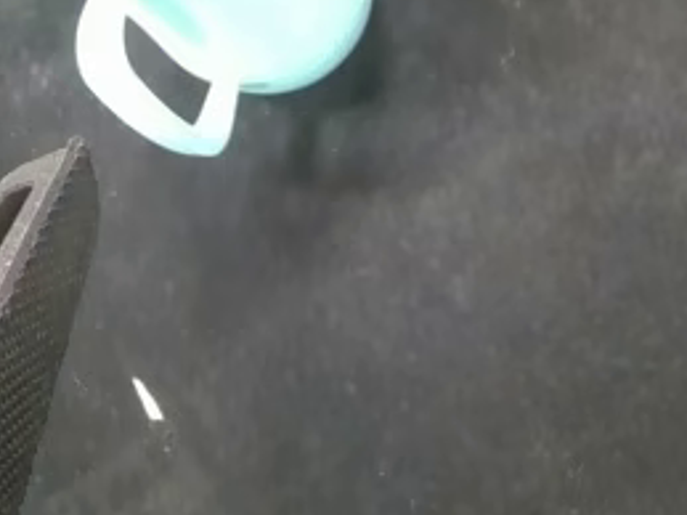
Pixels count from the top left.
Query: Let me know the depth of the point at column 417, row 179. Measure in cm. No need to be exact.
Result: 26
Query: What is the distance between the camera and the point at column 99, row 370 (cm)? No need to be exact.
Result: 28
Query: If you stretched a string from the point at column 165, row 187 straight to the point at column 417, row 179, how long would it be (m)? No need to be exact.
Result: 0.08
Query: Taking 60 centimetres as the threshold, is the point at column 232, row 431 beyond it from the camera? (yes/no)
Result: No.
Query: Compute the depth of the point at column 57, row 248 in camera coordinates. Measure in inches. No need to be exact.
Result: 5
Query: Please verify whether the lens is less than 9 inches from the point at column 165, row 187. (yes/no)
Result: No.
